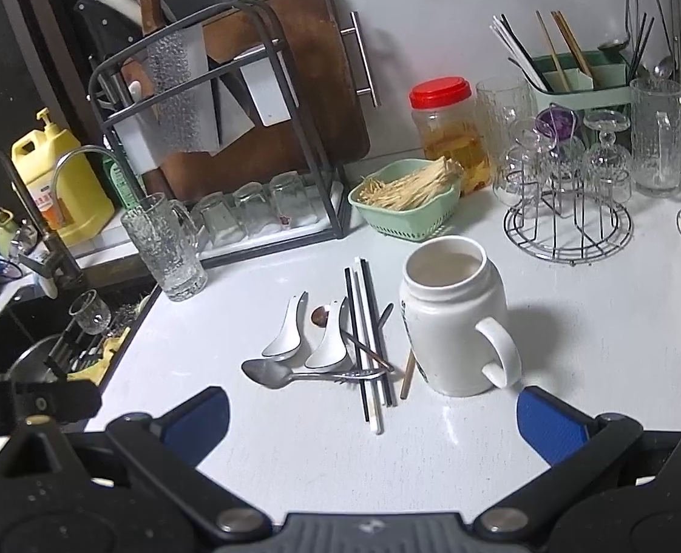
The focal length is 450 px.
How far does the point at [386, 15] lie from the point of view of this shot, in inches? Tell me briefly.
The point at [386, 15] sits 23.6 inches from the camera.

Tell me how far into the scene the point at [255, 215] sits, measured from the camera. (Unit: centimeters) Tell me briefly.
Seen from the camera, the point at [255, 215] lies at a depth of 71.7 centimeters.

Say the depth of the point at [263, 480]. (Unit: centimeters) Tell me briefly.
The point at [263, 480] lies at roughly 37.4 centimeters from the camera.

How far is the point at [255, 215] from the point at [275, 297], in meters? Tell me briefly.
The real-world distance between the point at [255, 215] and the point at [275, 297] is approximately 0.181 meters.

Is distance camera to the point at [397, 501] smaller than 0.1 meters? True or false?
false

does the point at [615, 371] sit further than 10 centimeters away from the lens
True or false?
true

